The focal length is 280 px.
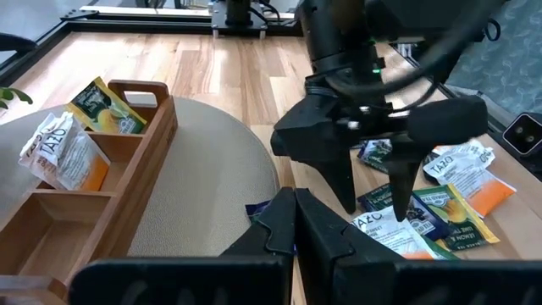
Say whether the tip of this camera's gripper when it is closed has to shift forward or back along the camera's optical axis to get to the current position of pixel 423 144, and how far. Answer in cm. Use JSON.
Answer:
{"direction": "forward", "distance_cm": 7.7}

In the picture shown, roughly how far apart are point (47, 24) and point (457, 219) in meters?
0.770

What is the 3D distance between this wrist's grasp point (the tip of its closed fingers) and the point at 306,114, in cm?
12.2

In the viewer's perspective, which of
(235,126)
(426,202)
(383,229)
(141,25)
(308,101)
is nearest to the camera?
(308,101)

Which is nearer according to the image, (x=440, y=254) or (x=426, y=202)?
(x=440, y=254)

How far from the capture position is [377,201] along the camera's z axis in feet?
0.962

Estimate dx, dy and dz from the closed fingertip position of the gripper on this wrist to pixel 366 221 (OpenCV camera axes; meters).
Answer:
(0.082, 0.046, 0.161)

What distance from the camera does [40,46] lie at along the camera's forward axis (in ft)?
1.609

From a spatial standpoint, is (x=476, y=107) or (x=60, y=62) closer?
(x=476, y=107)

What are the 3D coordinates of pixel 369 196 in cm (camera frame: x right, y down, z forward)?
(10.5, 4.5, 29.8)

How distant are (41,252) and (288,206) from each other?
25.3cm

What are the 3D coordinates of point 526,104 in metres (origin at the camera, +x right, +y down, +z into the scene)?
(1.710, -0.343, 1.835)

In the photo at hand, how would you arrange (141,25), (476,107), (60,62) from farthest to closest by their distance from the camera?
1. (141,25)
2. (60,62)
3. (476,107)

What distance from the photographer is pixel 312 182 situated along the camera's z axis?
1.041ft

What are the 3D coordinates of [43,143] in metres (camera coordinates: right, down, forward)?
(-0.188, -0.010, 0.223)

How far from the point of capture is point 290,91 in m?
0.465

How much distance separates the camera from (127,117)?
0.331 meters

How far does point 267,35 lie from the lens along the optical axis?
0.643 m

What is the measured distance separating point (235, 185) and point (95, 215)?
0.441 ft

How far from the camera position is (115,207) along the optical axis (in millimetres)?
220

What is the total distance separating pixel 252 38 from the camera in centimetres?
62.7

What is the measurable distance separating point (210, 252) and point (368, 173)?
7.99 inches

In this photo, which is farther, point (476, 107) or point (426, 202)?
point (426, 202)

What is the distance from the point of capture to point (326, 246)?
0.211 ft

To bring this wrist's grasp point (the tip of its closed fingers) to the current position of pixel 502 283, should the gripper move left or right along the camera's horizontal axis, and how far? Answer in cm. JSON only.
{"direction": "right", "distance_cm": 2.0}

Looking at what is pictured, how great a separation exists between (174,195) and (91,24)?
1.738ft

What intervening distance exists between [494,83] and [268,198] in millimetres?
2440
